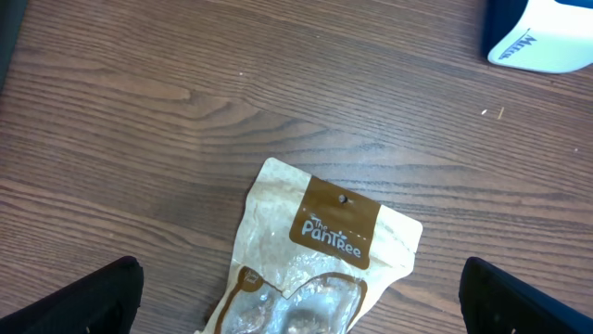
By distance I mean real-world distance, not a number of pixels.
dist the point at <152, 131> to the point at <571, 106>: 0.408 m
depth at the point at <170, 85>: 0.284 m
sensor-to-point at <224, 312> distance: 0.255 m
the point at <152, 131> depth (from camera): 0.280 m
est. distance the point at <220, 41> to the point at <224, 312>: 0.247 m
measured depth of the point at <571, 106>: 0.294 m
